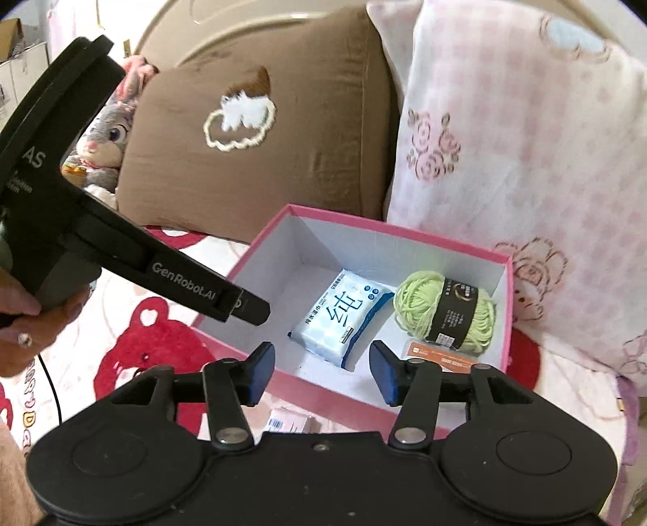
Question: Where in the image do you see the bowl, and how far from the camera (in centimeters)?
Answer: I don't see any bowl in this image.

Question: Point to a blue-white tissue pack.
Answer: (344, 314)

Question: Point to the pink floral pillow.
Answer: (526, 162)

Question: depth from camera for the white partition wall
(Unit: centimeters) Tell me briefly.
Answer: There isn't a white partition wall in this view.

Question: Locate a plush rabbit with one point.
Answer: (107, 138)

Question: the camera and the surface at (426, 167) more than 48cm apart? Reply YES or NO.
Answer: NO

